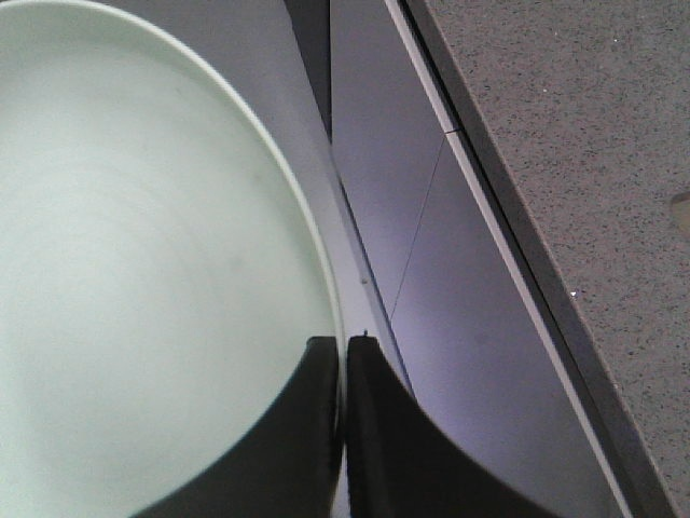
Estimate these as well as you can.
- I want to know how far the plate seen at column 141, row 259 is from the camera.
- 5.9 inches
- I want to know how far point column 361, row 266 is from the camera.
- 48.1 inches
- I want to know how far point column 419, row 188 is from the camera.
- 25.8 inches
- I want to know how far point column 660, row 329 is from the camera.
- 14.7 inches
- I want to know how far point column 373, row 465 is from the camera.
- 2.8 inches
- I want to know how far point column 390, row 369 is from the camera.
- 4.0 inches
